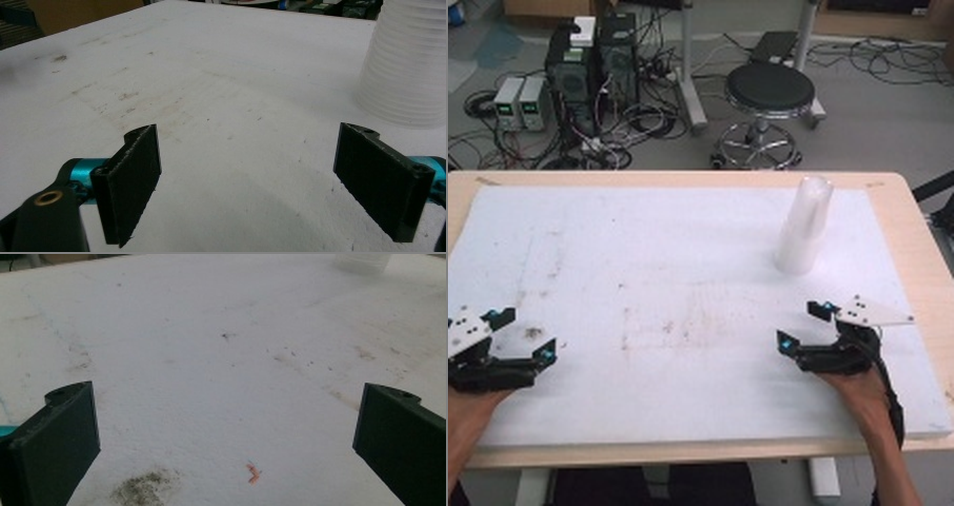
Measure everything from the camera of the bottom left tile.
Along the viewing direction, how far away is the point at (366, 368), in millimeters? approximately 241 millimeters
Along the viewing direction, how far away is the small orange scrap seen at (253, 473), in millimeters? approximately 148 millimeters
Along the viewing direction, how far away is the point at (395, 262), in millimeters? approximately 508 millimeters
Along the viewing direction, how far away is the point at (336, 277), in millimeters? approximately 419 millimeters
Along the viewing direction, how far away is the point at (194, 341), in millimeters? approximately 248 millimeters
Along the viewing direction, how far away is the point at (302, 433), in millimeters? approximately 176 millimeters
